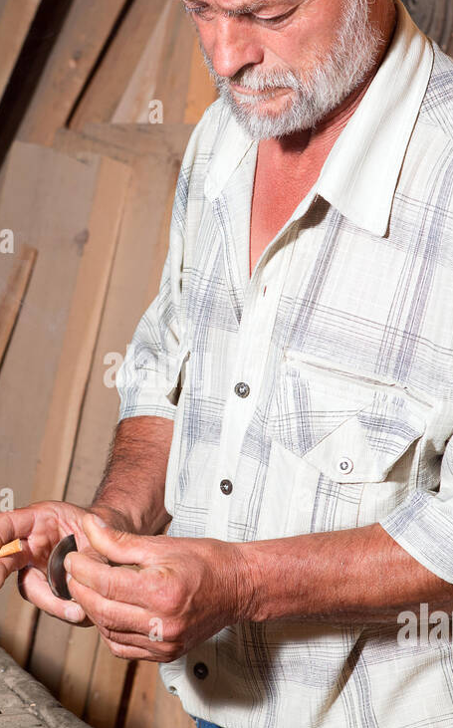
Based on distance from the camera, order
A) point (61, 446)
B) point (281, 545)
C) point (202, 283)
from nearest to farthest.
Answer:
point (281, 545) < point (202, 283) < point (61, 446)

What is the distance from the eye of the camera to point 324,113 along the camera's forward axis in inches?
60.9

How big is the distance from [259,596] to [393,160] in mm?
552

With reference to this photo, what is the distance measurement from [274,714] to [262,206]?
694mm

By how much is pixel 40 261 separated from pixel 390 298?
1820mm

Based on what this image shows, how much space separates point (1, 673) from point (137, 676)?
907 mm

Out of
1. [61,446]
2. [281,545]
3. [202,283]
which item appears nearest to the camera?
[281,545]

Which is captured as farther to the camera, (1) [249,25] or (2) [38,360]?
(2) [38,360]

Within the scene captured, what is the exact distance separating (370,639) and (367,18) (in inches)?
30.5

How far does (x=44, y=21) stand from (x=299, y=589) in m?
2.54

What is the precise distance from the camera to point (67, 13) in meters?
3.61

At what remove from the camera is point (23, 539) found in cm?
172

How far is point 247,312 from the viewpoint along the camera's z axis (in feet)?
5.47

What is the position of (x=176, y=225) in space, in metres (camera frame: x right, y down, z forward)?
(-0.08, -0.21, 1.90)

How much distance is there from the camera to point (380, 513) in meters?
1.55

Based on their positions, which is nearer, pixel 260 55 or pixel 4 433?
pixel 260 55

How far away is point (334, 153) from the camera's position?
5.12ft

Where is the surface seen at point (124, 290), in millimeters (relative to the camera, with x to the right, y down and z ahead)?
(-237, -172, 2890)

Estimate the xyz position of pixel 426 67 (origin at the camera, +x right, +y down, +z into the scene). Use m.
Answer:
(0.25, -0.37, 1.59)

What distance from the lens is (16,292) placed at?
3263 millimetres

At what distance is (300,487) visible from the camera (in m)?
1.59

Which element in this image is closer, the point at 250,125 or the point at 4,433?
the point at 250,125

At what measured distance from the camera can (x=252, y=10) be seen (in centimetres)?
145
